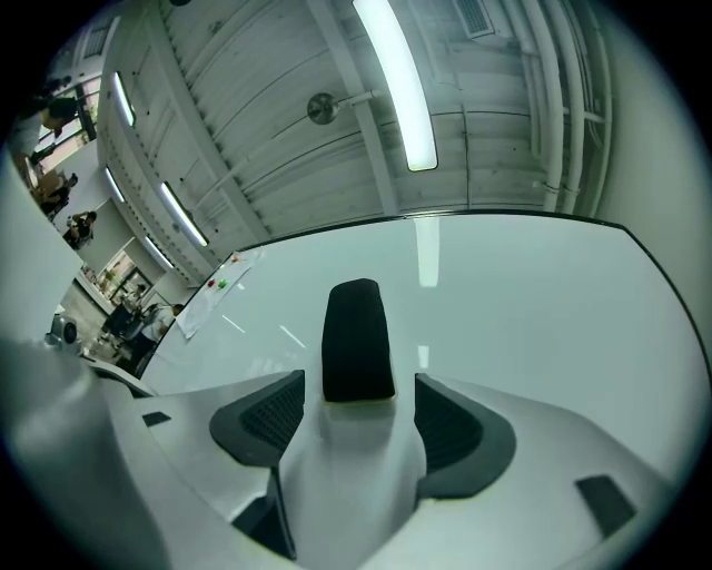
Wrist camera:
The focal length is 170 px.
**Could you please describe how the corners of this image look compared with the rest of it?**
The corners are dark, as in a circular fisheye view.

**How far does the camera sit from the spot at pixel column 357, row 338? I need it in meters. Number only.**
0.120

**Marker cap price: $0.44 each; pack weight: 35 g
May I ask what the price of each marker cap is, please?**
Each marker cap costs $0.44.

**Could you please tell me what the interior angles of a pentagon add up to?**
540 degrees

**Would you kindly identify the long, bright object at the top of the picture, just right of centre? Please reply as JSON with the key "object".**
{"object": "ceiling light"}

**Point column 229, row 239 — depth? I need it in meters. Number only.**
2.381

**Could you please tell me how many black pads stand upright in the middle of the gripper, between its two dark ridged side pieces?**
There is one black pad standing upright there.

